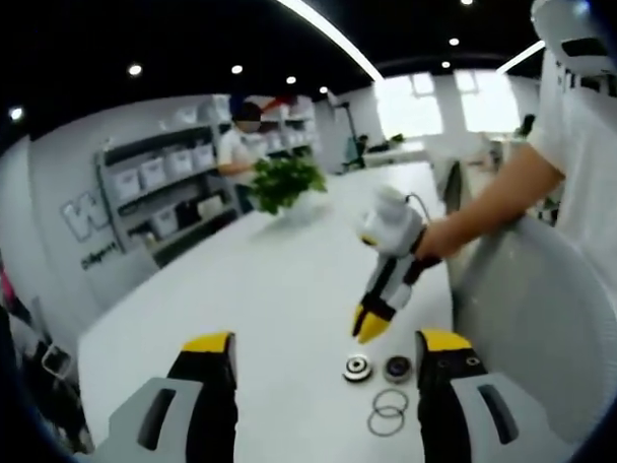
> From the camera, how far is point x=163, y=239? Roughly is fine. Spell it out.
one hundred ninety-four centimetres
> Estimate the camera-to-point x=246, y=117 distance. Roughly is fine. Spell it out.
one hundred sixty centimetres
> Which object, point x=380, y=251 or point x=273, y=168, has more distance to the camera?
point x=273, y=168
